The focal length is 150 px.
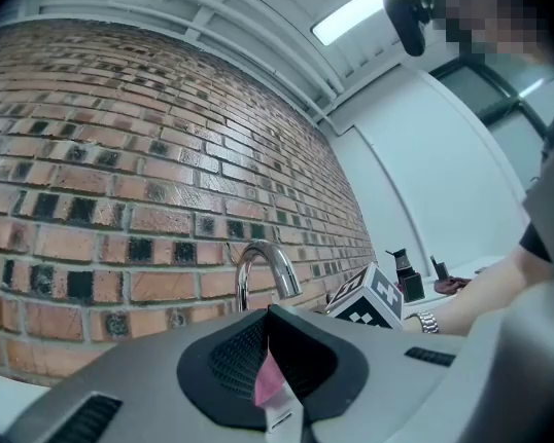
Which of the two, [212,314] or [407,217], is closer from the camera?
[212,314]

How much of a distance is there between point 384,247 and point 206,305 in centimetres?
144.7

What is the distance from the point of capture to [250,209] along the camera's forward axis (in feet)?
1.389

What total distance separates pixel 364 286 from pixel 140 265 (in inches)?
12.41

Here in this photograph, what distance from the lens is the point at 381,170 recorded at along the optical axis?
1.312m

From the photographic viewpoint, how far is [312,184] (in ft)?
2.630

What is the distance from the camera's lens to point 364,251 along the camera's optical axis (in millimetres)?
1042

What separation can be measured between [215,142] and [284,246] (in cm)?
38.2

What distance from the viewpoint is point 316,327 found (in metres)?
0.073

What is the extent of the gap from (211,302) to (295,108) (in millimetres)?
1733

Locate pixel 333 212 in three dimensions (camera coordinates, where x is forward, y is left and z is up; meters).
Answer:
(0.859, -0.317, 0.054)

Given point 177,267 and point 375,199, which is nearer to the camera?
point 177,267

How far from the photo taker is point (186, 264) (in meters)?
0.253

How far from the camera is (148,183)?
0.826 ft

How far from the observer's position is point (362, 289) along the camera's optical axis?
0.134 metres

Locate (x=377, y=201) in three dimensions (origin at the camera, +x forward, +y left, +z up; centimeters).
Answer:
(131.7, -92.6, 18.9)

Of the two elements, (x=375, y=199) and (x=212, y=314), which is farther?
(x=375, y=199)
